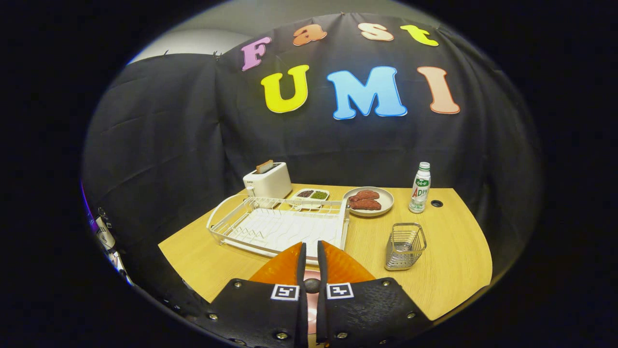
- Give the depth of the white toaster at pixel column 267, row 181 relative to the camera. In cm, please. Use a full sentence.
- From where the picture was taken, the white toaster at pixel column 267, row 181 is about 63.0 centimetres away.
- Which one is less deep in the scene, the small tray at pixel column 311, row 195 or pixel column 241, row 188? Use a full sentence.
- Comparing how far the small tray at pixel column 311, row 195 and pixel column 241, row 188 are from the camera, the nearer is the small tray at pixel column 311, row 195.
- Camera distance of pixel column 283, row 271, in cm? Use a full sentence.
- Measured from the camera, pixel column 283, row 271 is 8.8 centimetres away.
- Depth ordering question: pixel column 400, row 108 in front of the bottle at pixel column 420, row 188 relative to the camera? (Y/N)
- N.
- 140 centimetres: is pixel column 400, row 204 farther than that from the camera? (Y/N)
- N.
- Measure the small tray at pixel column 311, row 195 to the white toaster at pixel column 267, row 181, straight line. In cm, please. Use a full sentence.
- As the crow flies, the small tray at pixel column 311, row 195 to the white toaster at pixel column 267, row 181 is 21.8 centimetres.
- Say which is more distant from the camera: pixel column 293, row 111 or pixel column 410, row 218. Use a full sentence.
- Out of pixel column 293, row 111 and pixel column 410, row 218, the one further from the camera is pixel column 293, row 111.
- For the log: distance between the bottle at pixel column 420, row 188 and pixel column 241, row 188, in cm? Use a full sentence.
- The actual distance between the bottle at pixel column 420, row 188 and pixel column 241, row 188 is close to 111.0 centimetres.
